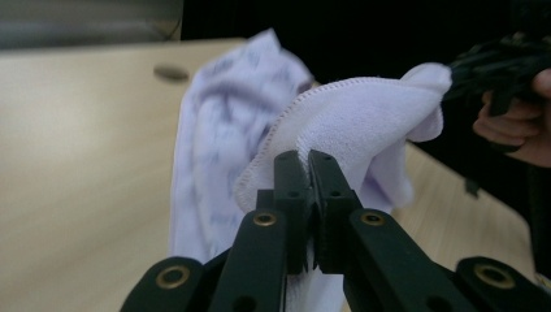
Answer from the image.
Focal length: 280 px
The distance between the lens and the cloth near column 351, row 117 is 14.5 cm.
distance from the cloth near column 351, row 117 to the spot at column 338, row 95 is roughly 1.5 cm
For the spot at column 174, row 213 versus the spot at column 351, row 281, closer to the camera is the spot at column 351, row 281.
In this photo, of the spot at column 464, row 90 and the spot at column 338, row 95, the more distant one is the spot at column 464, row 90.
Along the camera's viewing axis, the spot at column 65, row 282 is 17.6 cm out.
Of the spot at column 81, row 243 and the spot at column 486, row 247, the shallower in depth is the spot at column 81, row 243.
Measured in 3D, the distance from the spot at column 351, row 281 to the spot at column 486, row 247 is 36.8 cm.
